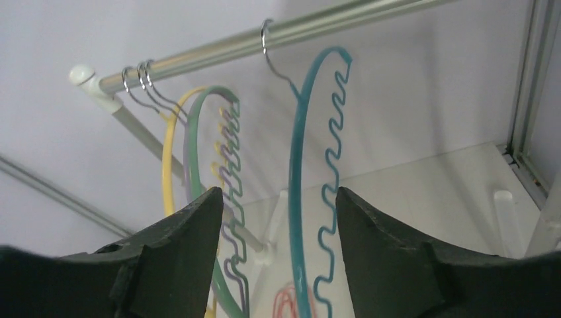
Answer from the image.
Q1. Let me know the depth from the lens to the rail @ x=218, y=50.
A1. 23.7 cm or so.

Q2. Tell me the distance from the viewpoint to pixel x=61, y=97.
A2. Maybe 61.2 cm.

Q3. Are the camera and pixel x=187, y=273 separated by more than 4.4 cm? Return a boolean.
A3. true

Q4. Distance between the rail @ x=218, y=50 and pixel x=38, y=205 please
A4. That's roughly 88.4 cm.

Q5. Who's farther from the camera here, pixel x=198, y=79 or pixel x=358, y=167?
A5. Pixel x=358, y=167, it's more distant.

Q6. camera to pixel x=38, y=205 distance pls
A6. 80.2 cm, roughly.

